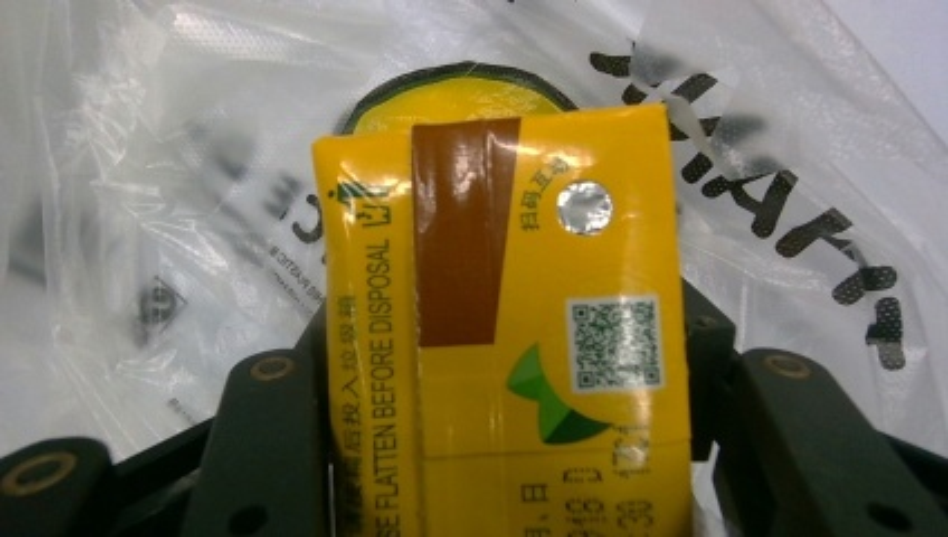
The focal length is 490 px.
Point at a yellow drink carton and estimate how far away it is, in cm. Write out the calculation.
Pixel: (501, 325)
Edge pixels: (327, 338), (682, 319)
Size in the image = sqrt((682 - 327)^2 + (338 - 319)^2) = 356 px
Physical size ≈ 5.0 cm
Depth = focal length * physical size / size in the image = 490 * 5.0 / 356 = 6.9 cm
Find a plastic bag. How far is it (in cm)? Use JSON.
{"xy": [146, 168], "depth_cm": 15.4}
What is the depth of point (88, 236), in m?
0.15
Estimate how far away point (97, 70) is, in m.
0.14
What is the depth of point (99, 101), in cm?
14.7
